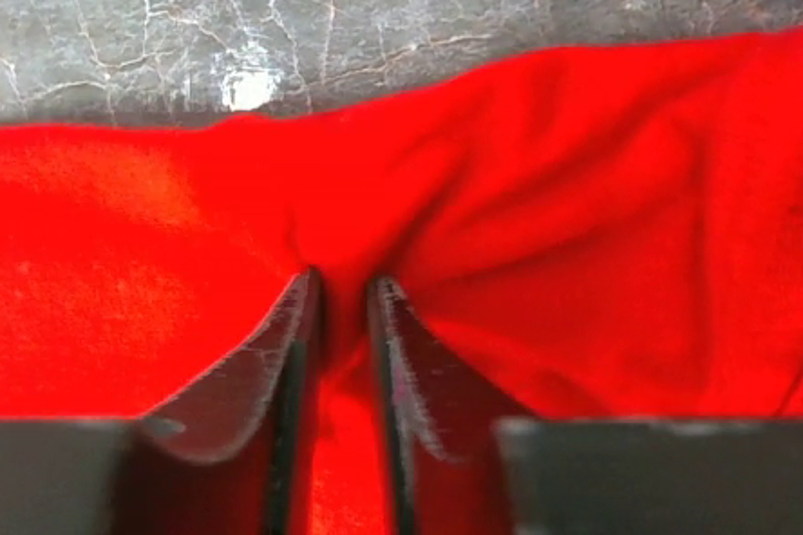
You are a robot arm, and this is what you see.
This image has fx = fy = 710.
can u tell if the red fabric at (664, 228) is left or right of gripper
Right, I think.
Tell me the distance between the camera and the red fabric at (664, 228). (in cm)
The red fabric at (664, 228) sits about 13.3 cm away.
